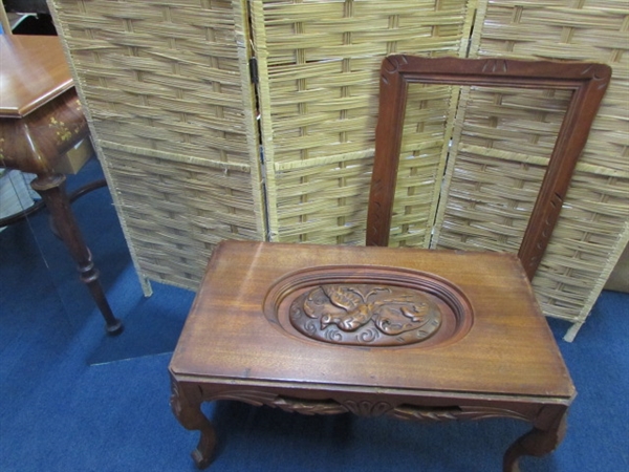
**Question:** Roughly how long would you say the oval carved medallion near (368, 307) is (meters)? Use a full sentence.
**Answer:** In the real world, the longest dimension of the oval carved medallion near (368, 307) is about 0.47 meters.

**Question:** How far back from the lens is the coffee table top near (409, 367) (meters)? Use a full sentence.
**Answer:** The z-distance from the camera to the coffee table top near (409, 367) is 1.27 meters.

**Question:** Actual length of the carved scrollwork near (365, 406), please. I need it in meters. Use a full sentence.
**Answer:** Judging from the image, the carved scrollwork near (365, 406) is about 0.65 meters long.

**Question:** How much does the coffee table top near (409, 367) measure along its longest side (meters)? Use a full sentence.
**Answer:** The longest side of the coffee table top near (409, 367) is approximately 0.76 meters.

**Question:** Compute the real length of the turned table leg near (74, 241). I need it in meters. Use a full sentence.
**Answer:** In the real world, the longest dimension of the turned table leg near (74, 241) is about 0.46 meters.

